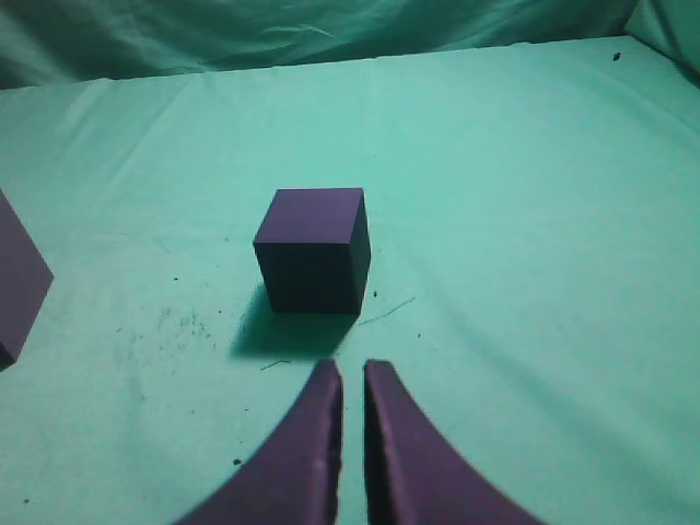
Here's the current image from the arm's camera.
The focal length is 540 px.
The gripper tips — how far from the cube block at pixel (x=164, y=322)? about 243 mm
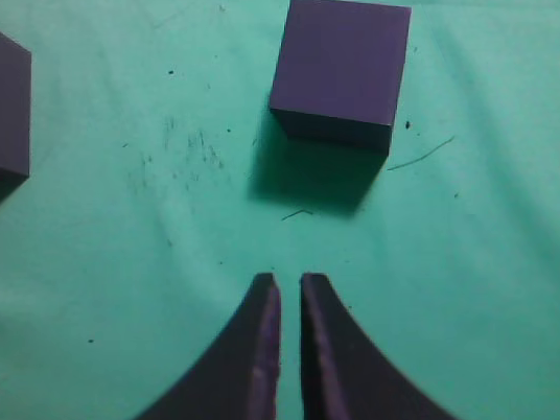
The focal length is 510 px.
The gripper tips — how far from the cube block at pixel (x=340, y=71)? about 132 mm
